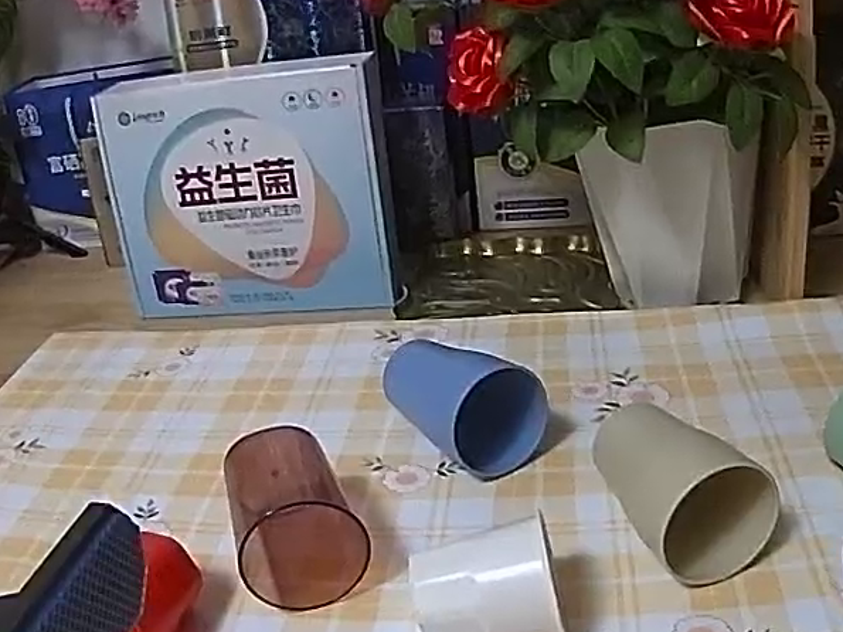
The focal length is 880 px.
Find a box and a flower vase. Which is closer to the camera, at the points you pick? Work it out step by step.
Box: pixel (248, 179), depth ~ 77.9 cm
Flower vase: pixel (673, 217), depth ~ 69.7 cm
Compare the depths: 69.7 < 77.9
Closer: flower vase
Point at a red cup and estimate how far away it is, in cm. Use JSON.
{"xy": [169, 576], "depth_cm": 39.4}
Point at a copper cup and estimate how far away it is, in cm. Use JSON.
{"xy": [302, 550], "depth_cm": 41.1}
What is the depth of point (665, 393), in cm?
60.1
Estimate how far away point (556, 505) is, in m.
0.494
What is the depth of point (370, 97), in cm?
75.7
